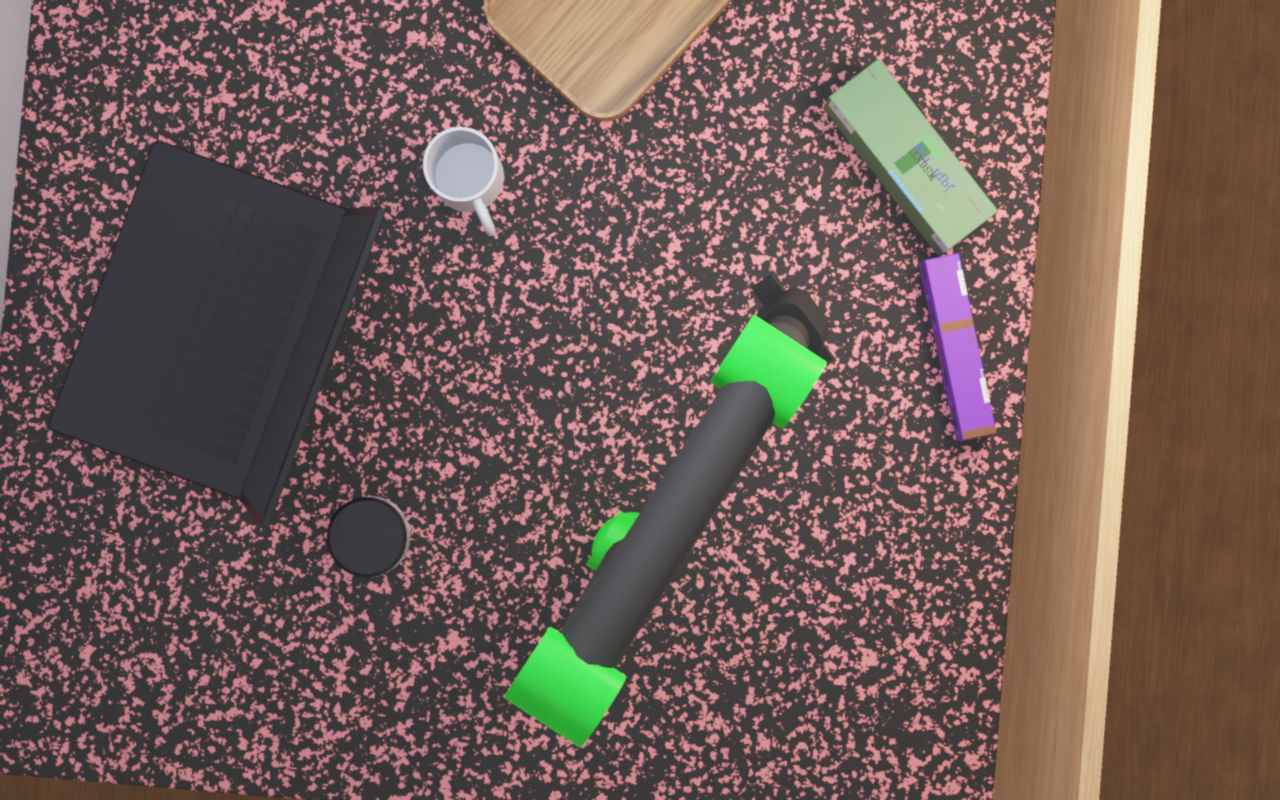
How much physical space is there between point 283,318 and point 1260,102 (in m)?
1.528

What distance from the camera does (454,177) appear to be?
2.149m

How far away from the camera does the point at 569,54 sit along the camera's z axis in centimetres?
215.4

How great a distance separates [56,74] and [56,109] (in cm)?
3.8

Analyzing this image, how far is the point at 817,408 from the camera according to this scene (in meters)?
2.146

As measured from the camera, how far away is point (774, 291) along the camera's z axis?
1.789 metres

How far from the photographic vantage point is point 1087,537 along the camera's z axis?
2.033 meters

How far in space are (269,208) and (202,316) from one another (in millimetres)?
135

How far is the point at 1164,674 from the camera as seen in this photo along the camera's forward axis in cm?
288.1

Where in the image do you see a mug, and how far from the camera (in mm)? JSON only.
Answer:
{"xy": [465, 172], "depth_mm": 2150}

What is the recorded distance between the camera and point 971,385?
2100mm

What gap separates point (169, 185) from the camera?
214.2 centimetres

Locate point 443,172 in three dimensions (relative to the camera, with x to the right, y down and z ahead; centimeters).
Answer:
(-21.0, -24.4, 215.0)

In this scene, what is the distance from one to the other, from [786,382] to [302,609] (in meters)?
0.761

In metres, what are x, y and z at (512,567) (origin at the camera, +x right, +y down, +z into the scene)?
(-0.136, 0.179, 2.142)

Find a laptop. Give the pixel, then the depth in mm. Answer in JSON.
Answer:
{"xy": [215, 325], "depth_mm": 2138}
